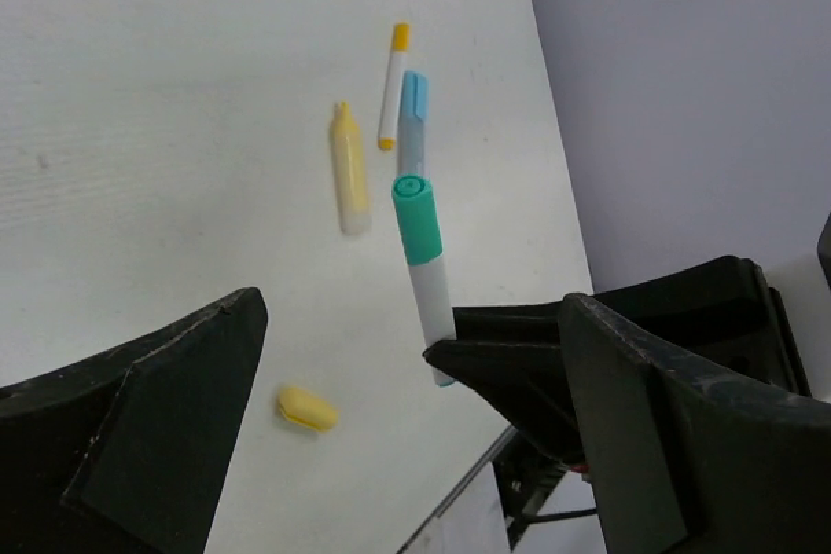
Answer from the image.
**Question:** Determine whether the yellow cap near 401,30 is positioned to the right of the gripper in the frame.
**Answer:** no

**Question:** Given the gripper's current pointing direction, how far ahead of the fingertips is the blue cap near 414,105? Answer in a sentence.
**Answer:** Along the gripper's pointing direction, the blue cap near 414,105 lies ahead of the fingertips by 31.5 cm.

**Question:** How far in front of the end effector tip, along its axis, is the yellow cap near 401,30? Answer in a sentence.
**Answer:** Moving straight along its axis, the tool tip reaches the level of the yellow cap near 401,30 after 37.4 cm.

